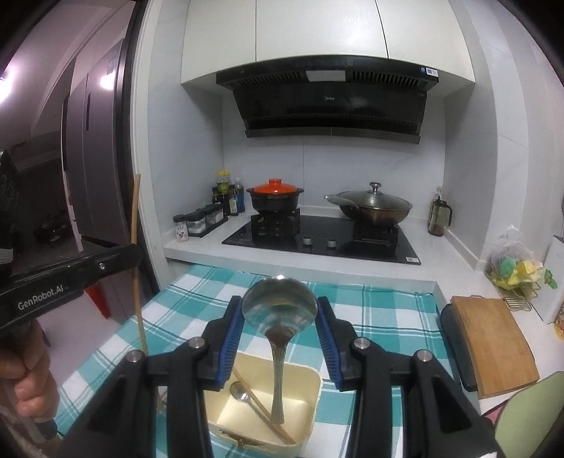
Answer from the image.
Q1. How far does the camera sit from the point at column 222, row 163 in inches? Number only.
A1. 45.2

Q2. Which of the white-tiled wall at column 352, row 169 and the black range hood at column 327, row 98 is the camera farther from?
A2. white-tiled wall

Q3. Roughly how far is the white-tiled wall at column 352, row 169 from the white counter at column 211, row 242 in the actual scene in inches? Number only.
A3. 29.5

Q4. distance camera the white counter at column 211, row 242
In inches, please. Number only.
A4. 31.9

